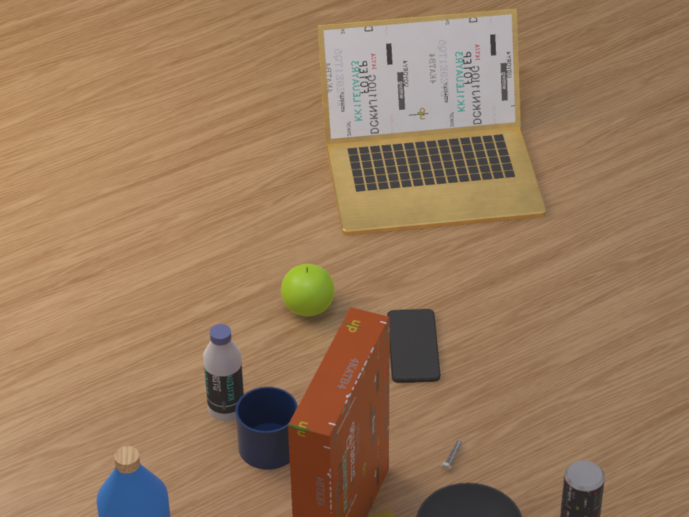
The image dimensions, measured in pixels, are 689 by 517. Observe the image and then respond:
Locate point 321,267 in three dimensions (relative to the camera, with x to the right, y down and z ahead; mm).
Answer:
(-35, 14, 2911)

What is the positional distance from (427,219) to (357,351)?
2.153 ft

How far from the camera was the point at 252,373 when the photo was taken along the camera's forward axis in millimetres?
2836

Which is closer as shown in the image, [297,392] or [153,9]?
[297,392]

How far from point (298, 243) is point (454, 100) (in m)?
0.388

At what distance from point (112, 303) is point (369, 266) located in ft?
1.323

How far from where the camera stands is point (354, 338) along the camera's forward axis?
8.079 ft

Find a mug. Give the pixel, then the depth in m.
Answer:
(265, 426), 2.753 m

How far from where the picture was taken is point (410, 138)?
3215mm

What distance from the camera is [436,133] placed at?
126.87 inches

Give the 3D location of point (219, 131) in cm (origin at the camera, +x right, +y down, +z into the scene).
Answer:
(-21.1, -21.5, 325.5)

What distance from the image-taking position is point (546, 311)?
2925 mm

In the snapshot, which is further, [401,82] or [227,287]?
[401,82]

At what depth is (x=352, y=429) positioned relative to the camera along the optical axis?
244.3cm

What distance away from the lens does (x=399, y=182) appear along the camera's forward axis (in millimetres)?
3131

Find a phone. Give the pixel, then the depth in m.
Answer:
[413, 346], 2.862 m

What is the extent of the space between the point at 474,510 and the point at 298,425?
0.386 metres

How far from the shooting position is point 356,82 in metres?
3.178

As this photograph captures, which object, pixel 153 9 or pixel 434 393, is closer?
pixel 434 393
